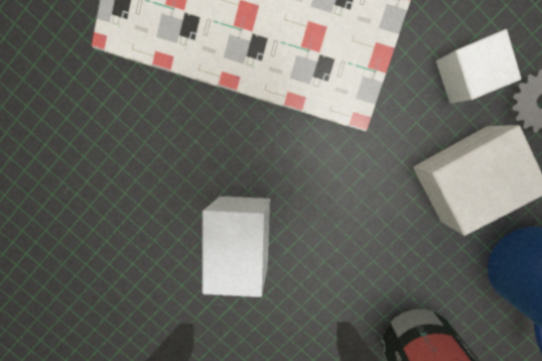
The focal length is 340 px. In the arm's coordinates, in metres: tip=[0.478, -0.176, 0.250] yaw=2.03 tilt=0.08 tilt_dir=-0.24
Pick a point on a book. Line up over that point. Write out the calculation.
Book: at (264, 20)
Where the gripper would land: (280, 232)
Gap right in the image ≈ -0.011 m
Gap up in the image ≈ 0.171 m
Image right, in the arm's axes = (cos(yaw), sin(yaw)) = (cos(2.03), sin(2.03)) = (-0.443, 0.896)
Image up, in the arm's axes = (-sin(yaw), cos(yaw)) = (-0.896, -0.443)
Move = gap right × image right + gap up × image up = -0.011 × (-0.443, 0.896) + 0.171 × (-0.896, -0.443) = (-0.148, -0.086) m
New position = tip + move = (0.478, -0.176) + (-0.148, -0.086) = (0.330, -0.262) m
Length of the move = √((-0.148)² + (-0.086)²) = 0.171 m
Lined up before the move (within 0.02 m)? 0.171 ≥ 0.02, so no
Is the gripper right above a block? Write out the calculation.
Block: at (236, 246)
Where the gripper would land: (280, 232)
Gap right in the image ≈ -0.030 m
Gap up in the image ≈ 0.006 m, after correcting for the viewing angle (in raw pixels, the point is below the landing spot)
Image right, in the arm's axes = (cos(yaw), sin(yaw)) = (cos(2.03), sin(2.03)) = (-0.443, 0.896)
Image up, in the arm's axes = (-sin(yaw), cos(yaw)) = (-0.896, -0.443)
Move = gap right × image right + gap up × image up = -0.030 × (-0.443, 0.896) + 0.006 × (-0.896, -0.443) = (0.008, -0.030) m
New position = tip + move = (0.478, -0.176) + (0.008, -0.030) = (0.486, -0.206) m
Length of the move = √(0.008² + (-0.030)²) = 0.031 m
Lined up (within 0.02 m)? 0.031 ≥ 0.02, so no
